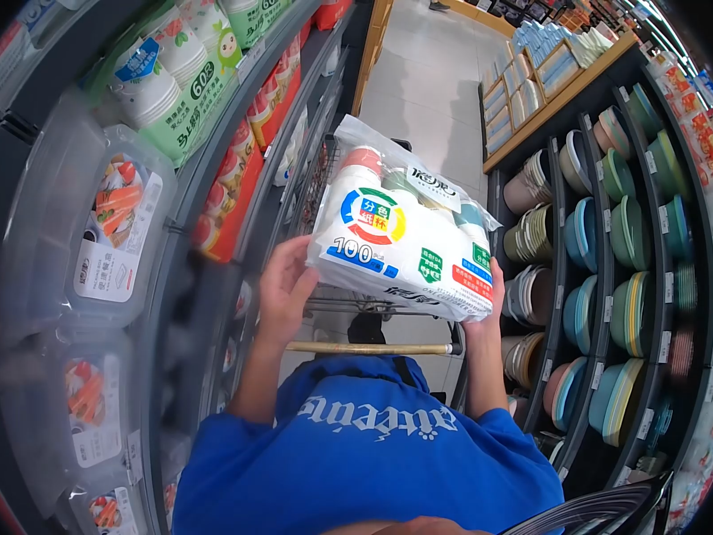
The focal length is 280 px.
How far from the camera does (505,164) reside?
1.69m

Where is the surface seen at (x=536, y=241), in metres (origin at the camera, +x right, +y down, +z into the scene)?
(1.056, -0.163, 1.357)

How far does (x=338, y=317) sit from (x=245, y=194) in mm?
1152

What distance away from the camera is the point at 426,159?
1.96 m

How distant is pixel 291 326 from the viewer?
1.071ft

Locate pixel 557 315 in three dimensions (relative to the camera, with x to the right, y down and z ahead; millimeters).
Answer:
(985, 220, 1062)

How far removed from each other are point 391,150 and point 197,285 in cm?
50.7

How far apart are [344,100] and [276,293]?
63.52 inches

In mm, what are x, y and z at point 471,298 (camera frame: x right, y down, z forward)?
(159, 42, 355)

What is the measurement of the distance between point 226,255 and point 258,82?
1.228ft

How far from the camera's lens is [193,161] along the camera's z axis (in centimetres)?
30.8

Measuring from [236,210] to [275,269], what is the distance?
31.8 centimetres

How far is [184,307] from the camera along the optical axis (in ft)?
1.83

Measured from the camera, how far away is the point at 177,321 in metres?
0.56

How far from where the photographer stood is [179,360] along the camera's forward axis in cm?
54.3

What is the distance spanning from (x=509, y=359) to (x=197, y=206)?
1.68 metres

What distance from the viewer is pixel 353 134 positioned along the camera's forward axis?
0.41m

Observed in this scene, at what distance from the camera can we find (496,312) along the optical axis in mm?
421
